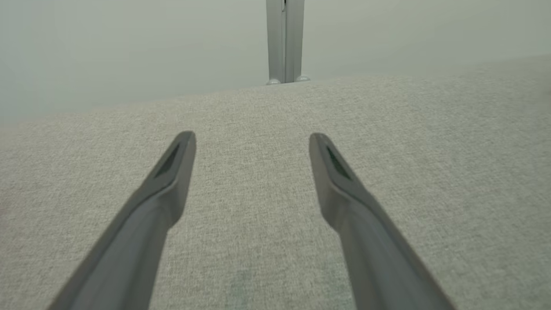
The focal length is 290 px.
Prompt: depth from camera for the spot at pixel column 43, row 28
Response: 47.9 centimeters

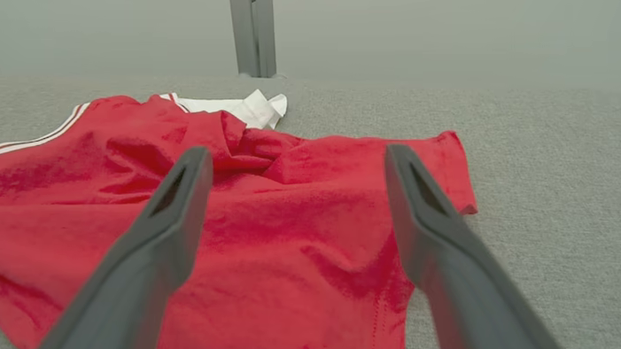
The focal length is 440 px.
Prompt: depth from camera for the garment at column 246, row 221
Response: 25.6 centimeters

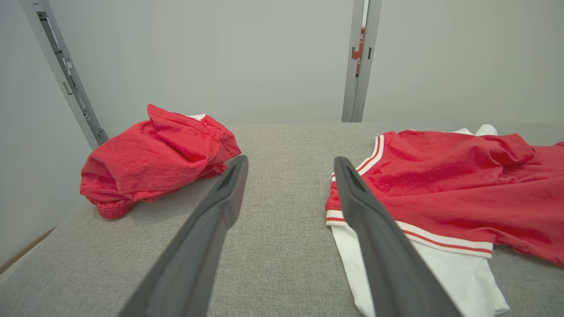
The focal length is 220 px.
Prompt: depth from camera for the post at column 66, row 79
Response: 56.7 centimeters

